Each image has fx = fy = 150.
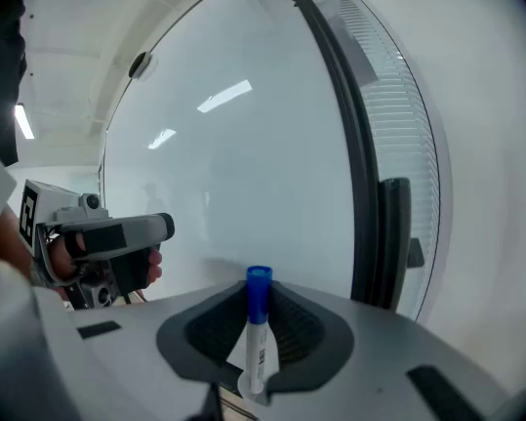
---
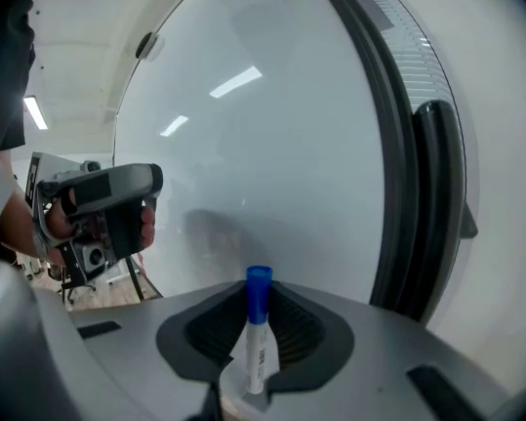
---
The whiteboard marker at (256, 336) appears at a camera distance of 4.0 inches.
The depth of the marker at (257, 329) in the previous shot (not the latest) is 4.0 inches.
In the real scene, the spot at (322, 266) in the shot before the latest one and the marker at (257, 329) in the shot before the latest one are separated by 3.1 inches, point to point.
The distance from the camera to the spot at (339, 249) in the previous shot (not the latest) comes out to 4.7 inches.
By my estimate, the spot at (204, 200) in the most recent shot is 6.7 inches from the camera.
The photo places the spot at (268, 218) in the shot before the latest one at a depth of 6.0 inches.
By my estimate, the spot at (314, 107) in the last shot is 3.4 inches from the camera.
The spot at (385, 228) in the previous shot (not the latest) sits 3.5 inches from the camera.
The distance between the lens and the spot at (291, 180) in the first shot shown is 5.3 inches.
